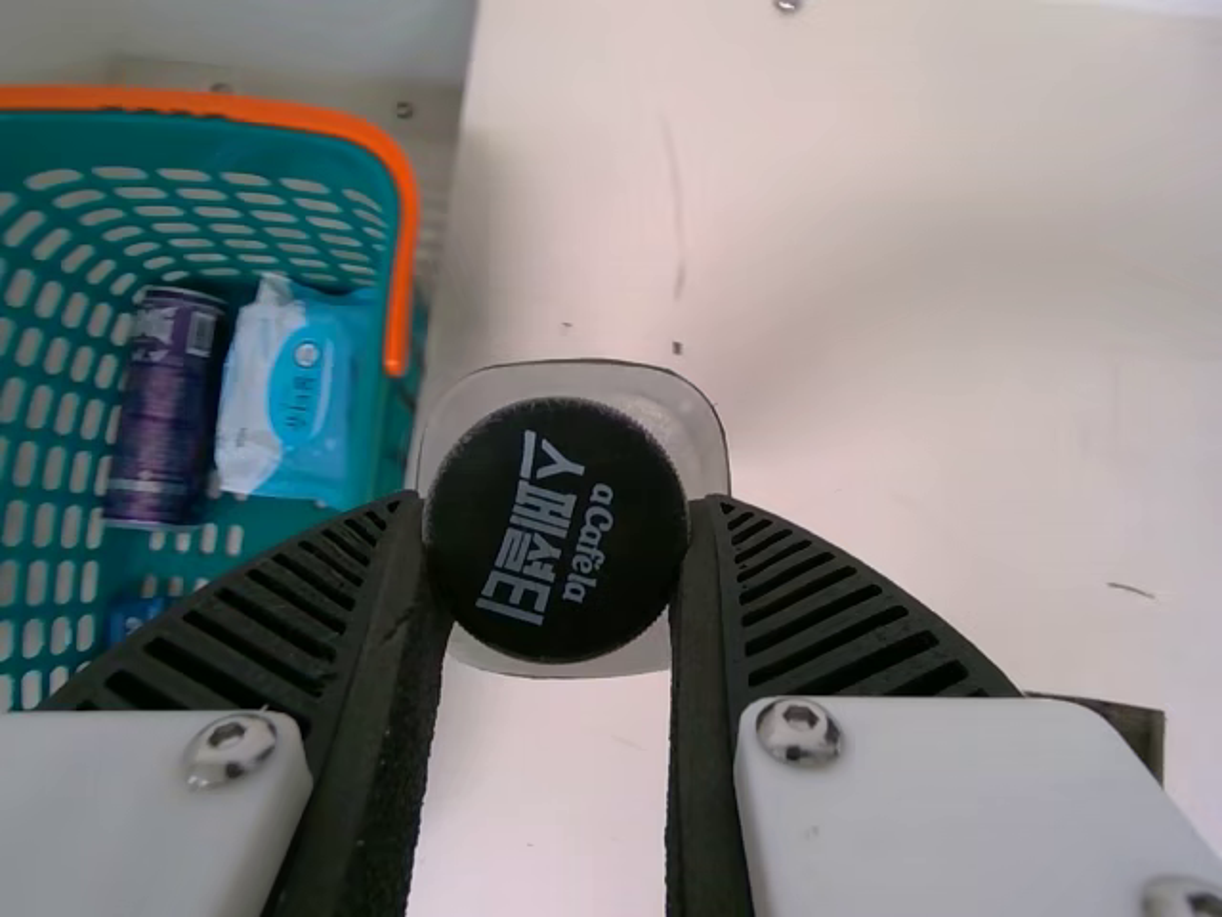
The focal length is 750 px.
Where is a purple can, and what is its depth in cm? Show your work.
Location: (163, 444)
Endpoints: (149, 526), (189, 291)
Size in the image = √((189 − 149)² + (526 − 291)²) = 238 px
Physical size ≈ 15.0 cm
Distance = focal length × physical size ÷ size in the image = 750 × 15.0 ÷ 238 = 47.3 cm
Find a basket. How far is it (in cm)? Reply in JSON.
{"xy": [134, 190], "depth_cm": 41.1}
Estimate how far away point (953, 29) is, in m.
0.411
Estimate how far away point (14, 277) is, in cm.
40.5
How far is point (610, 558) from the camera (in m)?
0.109
